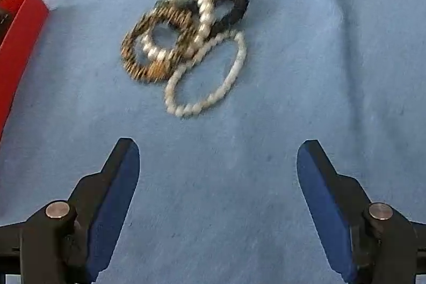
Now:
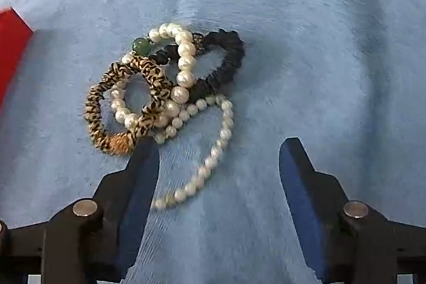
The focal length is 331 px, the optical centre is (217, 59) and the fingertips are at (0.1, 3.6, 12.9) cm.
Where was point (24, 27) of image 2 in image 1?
[42, 5]
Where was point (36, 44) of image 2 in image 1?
[55, 19]
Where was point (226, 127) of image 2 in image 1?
[241, 49]
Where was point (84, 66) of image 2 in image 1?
[107, 29]
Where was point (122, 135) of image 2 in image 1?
[158, 63]
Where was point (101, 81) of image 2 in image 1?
[134, 29]
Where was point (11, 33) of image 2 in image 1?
[33, 8]
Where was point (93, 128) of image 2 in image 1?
[129, 64]
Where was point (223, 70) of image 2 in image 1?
[233, 14]
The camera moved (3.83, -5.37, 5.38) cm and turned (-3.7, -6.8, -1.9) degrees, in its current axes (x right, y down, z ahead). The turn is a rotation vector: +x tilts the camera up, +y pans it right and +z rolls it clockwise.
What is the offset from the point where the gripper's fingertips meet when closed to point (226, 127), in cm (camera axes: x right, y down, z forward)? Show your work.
Match in image 1: (241, 49)
Lens distortion: small
Without the rotation = (241, 49) rotated by (3.7, 6.8, 1.9) degrees = (282, 29)
Parallax in y = 29 − 127 = -98 px
Pixels from centre = 29 − 59 = -30 px
Depth = (focal length × move down − pixels from centre × move ahead) / parallax = (331 × (-5.37) − (-30) × 5.38) / (-98) = (-1777.47 − (-161.4)) / (-98) = -1616.07 / (-98) = 16.5 cm
Right of the camera = (x − centre x) × depth / focal length = (226 − 217) × 16.5 / 331 = 0.4 cm
Down from the camera = (y − centre y) × depth / focal length = (127 − 59) × 16.5 / 331 = 3.4 cm
Offset = (right, down, depth) − fingertips = (0.4, 3.4, 16.5) − (0.1, 3.6, 12.9) = (0.3, -0.2, 3.6) cm
Would the fingertips close on that exact spot? no
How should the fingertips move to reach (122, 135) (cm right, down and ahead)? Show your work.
Match in image 1: (158, 63)
Lens distortion: small
Without the rotation = (158, 63) rotated by (3.7, 6.8, 1.9) degrees = (198, 40)
Parallax in y = 40 − 135 = -95 px
Pixels from centre = 40 − 59 = -19 px
Depth = (focal length × move down − pixels from centre × move ahead) / parallax = (331 × (-5.37) − (-19) × 5.38) / (-95) = (-1777.47 − (-102.22)) / (-95) = -1675.25 / (-95) = 17.6 cm
Right of the camera ≈ -5.3 cm
Down from the camera ≈ 4.3 cm
Offset = (right, down, depth) − fingertips = (-5.3, 4.3, 17.6) − (0.1, 3.6, 12.9) = (-5.4, 0.7, 4.7) cm
Would the fingertips close on that exact spot? no
